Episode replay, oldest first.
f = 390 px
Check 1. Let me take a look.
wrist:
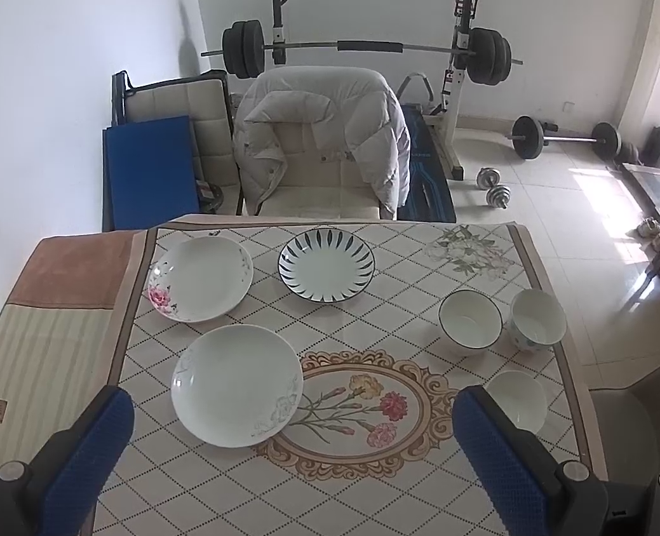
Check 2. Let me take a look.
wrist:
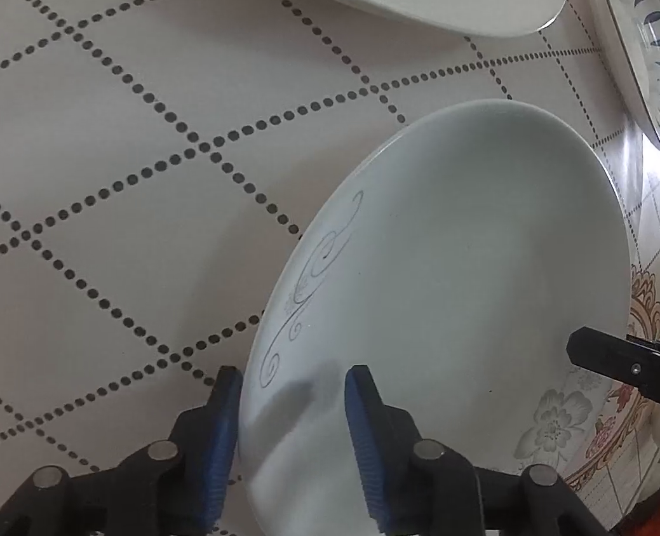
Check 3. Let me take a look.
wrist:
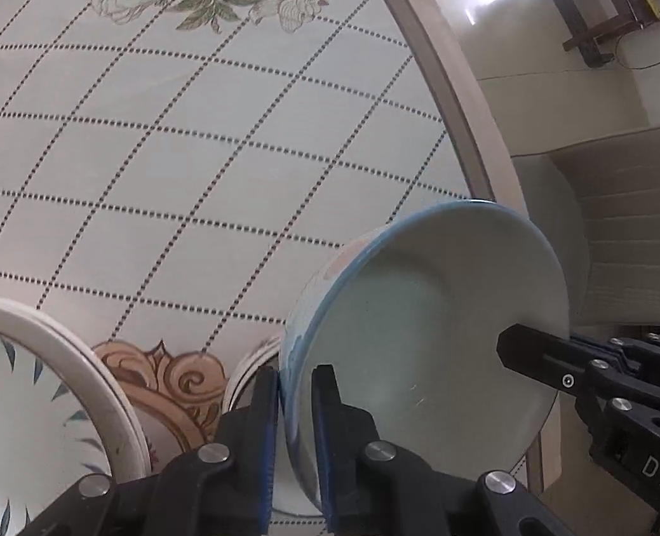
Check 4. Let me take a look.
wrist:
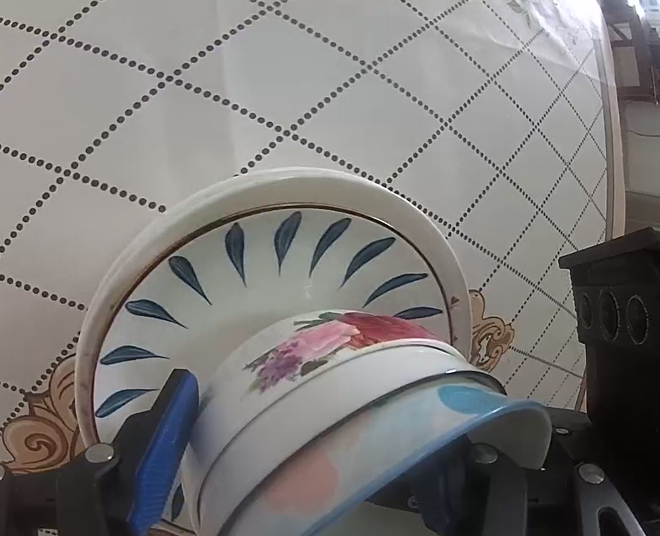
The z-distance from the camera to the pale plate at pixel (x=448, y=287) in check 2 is 147 mm.
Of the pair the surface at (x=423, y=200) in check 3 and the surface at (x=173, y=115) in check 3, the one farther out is the surface at (x=423, y=200) in check 3.
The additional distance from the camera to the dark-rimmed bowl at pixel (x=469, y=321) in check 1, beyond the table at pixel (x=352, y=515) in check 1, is 206 mm.
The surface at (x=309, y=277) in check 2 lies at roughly 107 mm from the camera.
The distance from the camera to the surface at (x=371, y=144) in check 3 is 266 mm.
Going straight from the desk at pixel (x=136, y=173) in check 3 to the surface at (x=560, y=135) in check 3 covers 1506 mm.
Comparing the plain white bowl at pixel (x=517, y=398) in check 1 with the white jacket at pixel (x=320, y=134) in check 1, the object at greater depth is the white jacket.
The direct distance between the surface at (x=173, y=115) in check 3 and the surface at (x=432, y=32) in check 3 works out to 219 mm.
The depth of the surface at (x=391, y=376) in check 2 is 143 mm.
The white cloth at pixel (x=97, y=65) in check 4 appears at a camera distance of 132 mm.
